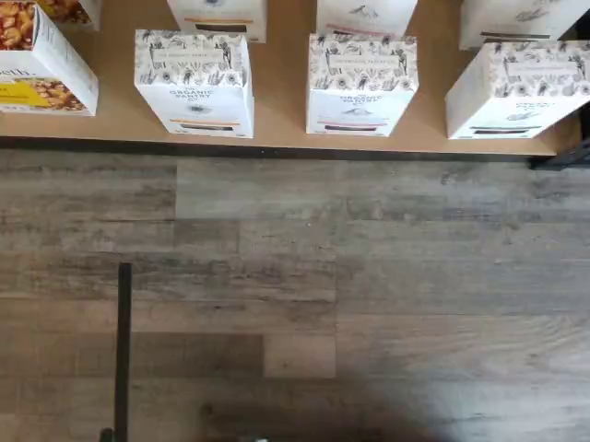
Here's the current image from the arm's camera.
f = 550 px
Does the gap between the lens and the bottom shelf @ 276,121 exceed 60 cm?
yes
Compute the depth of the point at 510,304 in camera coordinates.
84.4 cm
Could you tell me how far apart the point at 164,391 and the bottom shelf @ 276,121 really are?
42.6 cm
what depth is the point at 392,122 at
73.0 cm
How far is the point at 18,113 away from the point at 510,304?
76.7 cm
